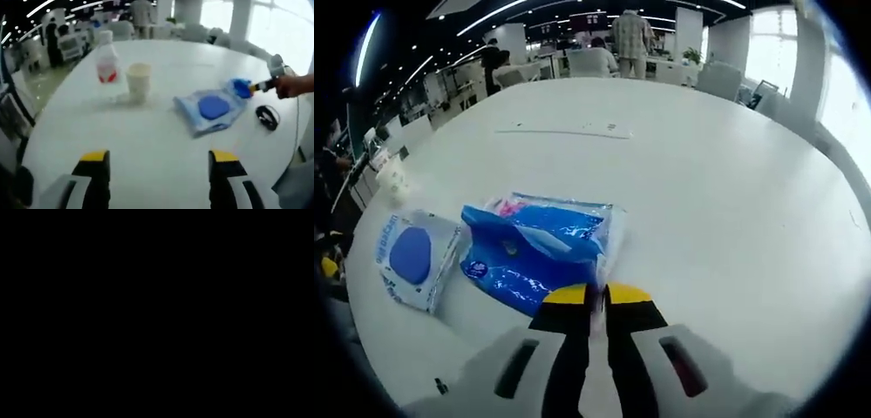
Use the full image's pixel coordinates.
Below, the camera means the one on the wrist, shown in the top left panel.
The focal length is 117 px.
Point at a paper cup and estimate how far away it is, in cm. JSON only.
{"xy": [138, 82], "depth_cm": 25.4}
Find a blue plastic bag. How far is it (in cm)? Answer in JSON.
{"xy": [241, 87], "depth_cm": 32.9}
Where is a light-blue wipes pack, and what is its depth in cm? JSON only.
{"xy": [210, 110], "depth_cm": 27.1}
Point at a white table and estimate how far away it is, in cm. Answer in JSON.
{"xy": [158, 194], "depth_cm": 13.9}
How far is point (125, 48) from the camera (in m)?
0.698
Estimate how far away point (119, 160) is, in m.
0.179
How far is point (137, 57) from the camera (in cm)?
55.0
